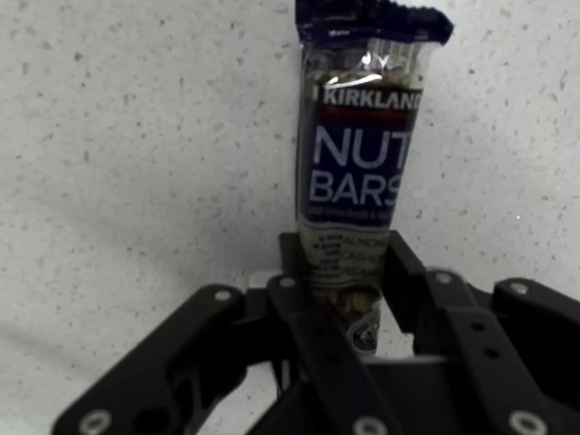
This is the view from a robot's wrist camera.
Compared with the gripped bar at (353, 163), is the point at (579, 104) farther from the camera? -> yes
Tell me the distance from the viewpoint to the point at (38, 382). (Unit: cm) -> 21.3 cm
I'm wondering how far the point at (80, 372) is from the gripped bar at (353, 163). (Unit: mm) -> 174 mm
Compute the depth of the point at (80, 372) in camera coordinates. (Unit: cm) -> 21.3 cm
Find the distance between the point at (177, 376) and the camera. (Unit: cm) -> 9.4 cm
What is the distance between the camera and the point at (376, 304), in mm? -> 158 mm
